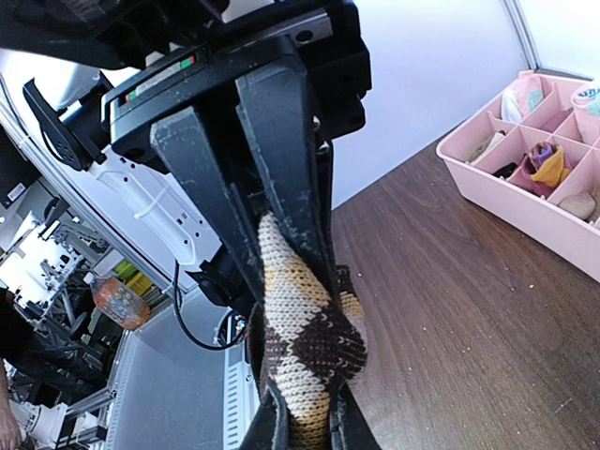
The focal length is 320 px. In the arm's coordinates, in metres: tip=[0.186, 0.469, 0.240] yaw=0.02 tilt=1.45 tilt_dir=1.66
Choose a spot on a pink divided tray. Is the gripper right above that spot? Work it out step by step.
Pink divided tray: at (569, 236)
Going straight down, the gripper lands at: (309, 393)
Gap right in the picture: about 0.186 m
Gap up in the picture: about 0.134 m
Picture right, in the arm's axes = (cos(yaw), sin(yaw)) = (cos(0.02), sin(0.02)) = (1.000, 0.020)
Picture up, in the arm's axes = (-sin(yaw), cos(yaw)) = (-0.020, 1.000)
Move = gap right * picture right + gap up * picture up = 0.186 * (1.000, 0.020) + 0.134 * (-0.020, 1.000) = (0.183, 0.138) m
Target = tip + move = (0.186, 0.469) + (0.183, 0.138) = (0.369, 0.607) m
Length of the move = sqrt(0.183^2 + 0.138^2) = 0.229 m
Lined up (within 0.02 m)? 0.229 >= 0.02, so no
